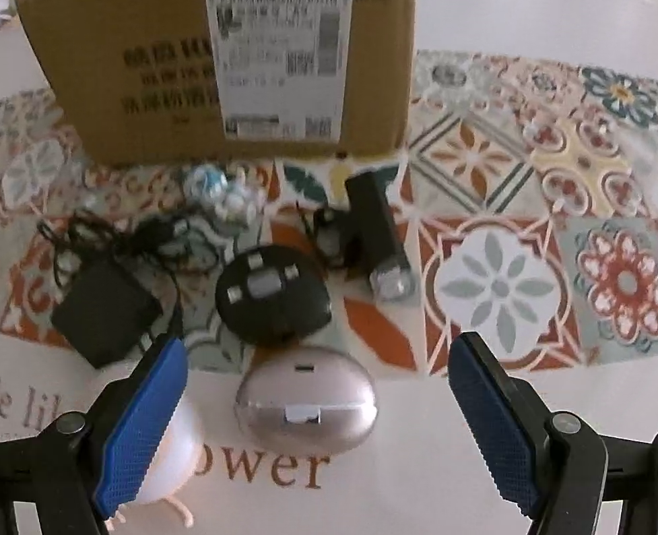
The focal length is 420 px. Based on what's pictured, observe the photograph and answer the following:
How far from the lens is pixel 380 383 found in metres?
0.198

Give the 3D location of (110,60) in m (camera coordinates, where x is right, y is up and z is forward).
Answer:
(-0.129, 0.119, 0.198)

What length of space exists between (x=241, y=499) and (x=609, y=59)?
506mm

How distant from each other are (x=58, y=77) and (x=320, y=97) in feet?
0.559

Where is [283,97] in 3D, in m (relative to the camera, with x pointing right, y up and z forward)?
(-0.026, 0.099, 0.227)

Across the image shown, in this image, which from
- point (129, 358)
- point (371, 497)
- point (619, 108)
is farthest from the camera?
point (619, 108)

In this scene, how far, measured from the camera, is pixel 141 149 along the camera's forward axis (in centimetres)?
26.2

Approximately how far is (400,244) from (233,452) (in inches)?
5.18

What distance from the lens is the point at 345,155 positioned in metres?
0.273

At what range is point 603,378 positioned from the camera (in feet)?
0.609

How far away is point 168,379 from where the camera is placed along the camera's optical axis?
0.100 m

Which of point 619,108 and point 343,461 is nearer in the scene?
point 343,461

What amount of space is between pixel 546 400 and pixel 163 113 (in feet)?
0.910

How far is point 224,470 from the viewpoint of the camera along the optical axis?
18.0 centimetres

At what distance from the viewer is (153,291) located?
0.232 m

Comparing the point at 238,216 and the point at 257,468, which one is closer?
the point at 257,468

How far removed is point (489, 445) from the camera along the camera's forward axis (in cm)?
8.6
